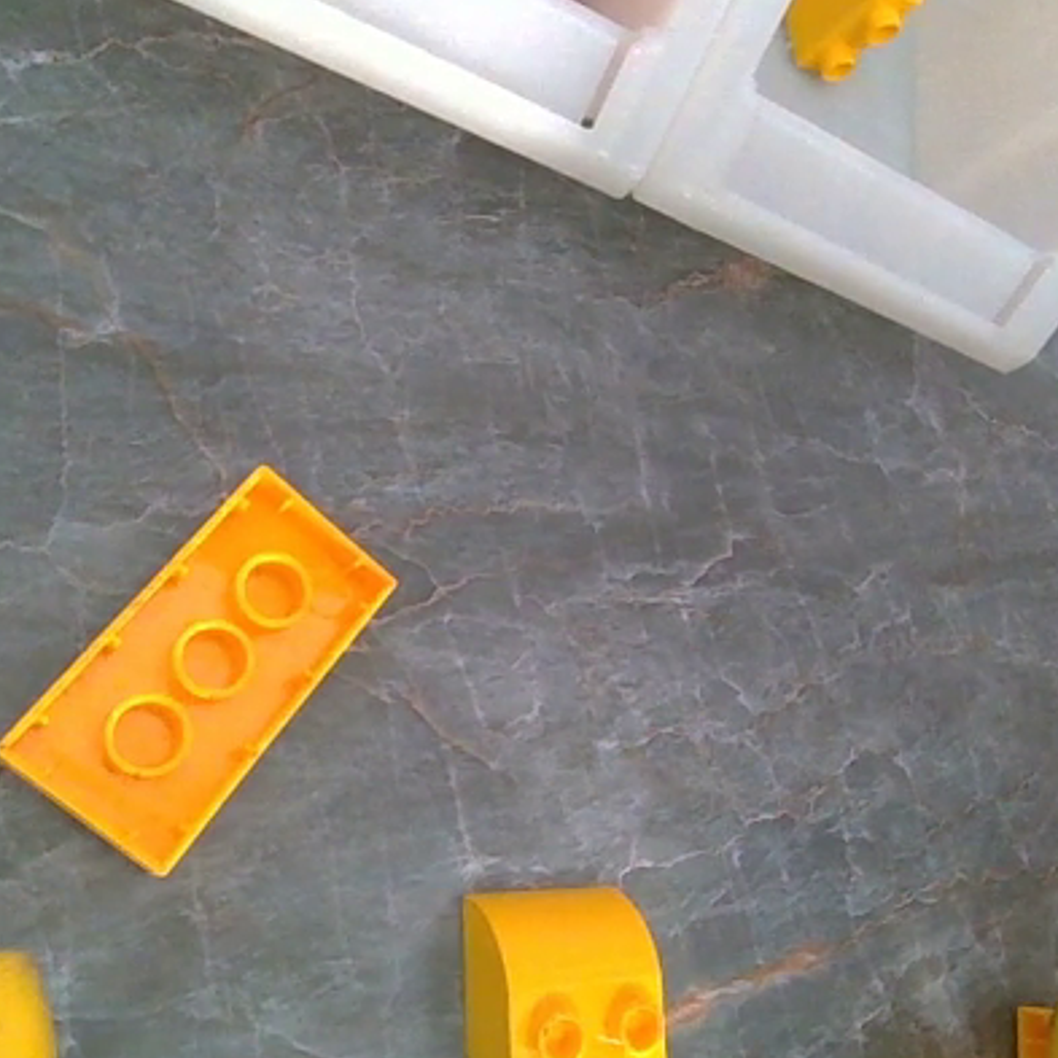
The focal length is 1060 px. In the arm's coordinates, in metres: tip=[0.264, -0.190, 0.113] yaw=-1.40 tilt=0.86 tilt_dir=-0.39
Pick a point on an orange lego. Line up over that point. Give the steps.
Orange lego: pixel (157, 722)
Going straight down, the gripper lands at: (247, 946)
Error right in the picture: about -0.019 m
Error up in the picture: about 0.036 m
Picture right, in the arm's axes = (cos(yaw), sin(yaw)) = (cos(-1.40), sin(-1.40)) = (0.170, -0.985)
Picture up, in the arm's axes = (-sin(yaw), cos(yaw)) = (0.985, 0.170)
Move = error right * picture right + error up * picture up = -0.019 * (0.170, -0.985) + 0.036 * (0.985, 0.170) = (0.032, 0.025) m
Target = tip + move = (0.264, -0.190) + (0.032, 0.025) = (0.296, -0.165) m
Length of the move = sqrt(0.032^2 + 0.025^2) = 0.041 m
Lined up already (within 0.02 m)? 0.041 >= 0.02, so no
